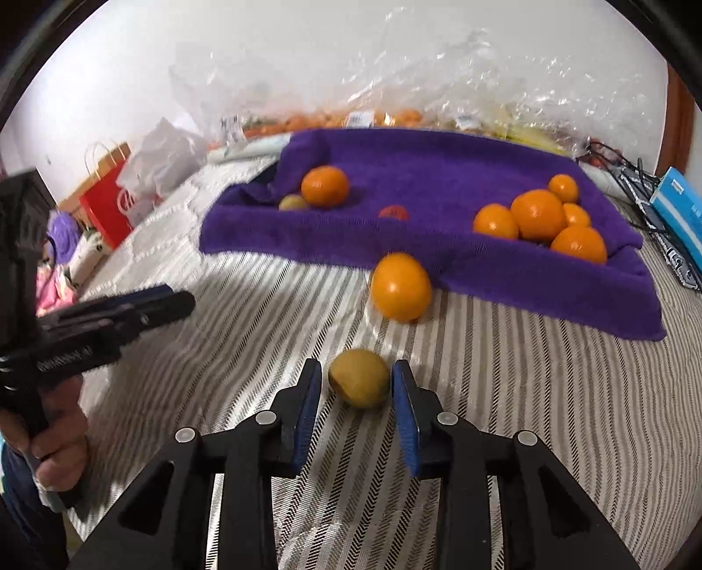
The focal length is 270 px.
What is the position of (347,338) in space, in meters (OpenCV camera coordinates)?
(-0.005, 0.022, 0.146)

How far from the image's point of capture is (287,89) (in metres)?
0.347

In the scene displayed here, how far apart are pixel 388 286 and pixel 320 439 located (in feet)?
0.265

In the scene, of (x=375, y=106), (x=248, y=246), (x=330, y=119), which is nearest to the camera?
(x=248, y=246)

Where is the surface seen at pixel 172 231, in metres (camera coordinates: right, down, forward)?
(-0.231, -0.084, 0.275)

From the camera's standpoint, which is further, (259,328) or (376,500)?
(259,328)

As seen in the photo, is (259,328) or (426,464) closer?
(426,464)

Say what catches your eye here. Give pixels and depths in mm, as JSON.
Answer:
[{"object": "yellow-green fruit", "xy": [360, 384], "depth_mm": 108}, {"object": "purple towel", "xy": [430, 175], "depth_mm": 248}, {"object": "striped bedspread", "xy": [505, 373], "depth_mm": 118}]

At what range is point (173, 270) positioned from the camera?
217 mm

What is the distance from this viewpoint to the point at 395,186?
239 millimetres

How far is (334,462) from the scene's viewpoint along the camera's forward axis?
10.3 cm

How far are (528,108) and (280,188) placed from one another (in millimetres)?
343

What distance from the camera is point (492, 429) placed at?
0.102m

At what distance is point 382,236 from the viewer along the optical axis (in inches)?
6.03

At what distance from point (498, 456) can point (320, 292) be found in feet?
0.447

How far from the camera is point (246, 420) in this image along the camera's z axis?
0.074 metres

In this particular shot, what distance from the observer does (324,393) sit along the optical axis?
4.97 inches

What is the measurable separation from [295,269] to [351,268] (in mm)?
41
